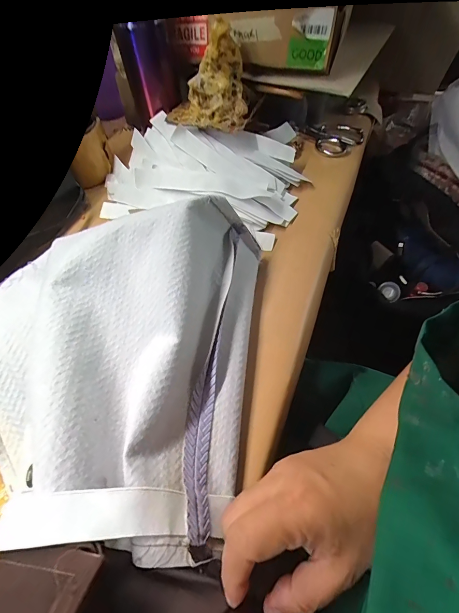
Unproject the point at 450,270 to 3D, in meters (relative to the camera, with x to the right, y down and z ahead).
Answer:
(0.389, -0.063, 0.563)

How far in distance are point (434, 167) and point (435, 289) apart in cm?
23.9

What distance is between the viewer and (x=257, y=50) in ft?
1.379

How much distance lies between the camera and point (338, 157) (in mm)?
497

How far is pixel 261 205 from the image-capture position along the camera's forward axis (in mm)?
412

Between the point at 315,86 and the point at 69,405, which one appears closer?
the point at 69,405

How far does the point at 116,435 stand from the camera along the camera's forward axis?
24.5cm

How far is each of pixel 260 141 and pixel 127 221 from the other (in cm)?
26.0

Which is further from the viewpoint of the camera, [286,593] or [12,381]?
[12,381]

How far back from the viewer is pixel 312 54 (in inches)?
16.06

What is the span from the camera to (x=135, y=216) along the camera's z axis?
0.968ft

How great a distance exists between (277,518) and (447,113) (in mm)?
702

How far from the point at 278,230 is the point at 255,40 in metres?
0.257

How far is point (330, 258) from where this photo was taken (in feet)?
1.337

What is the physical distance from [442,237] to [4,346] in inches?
26.09

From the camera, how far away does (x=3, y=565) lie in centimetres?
18.7

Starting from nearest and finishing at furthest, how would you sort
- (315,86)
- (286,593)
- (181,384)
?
(286,593) < (181,384) < (315,86)

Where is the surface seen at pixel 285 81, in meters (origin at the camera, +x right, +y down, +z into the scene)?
(0.075, -0.304, 0.432)

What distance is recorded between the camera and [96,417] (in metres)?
0.237

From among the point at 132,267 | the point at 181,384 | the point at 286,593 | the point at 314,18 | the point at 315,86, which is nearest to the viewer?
the point at 286,593

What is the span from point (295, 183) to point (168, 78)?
241mm

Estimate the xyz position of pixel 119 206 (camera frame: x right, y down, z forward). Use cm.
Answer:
(-15.7, -14.3, 45.5)

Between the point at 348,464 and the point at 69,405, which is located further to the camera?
the point at 69,405
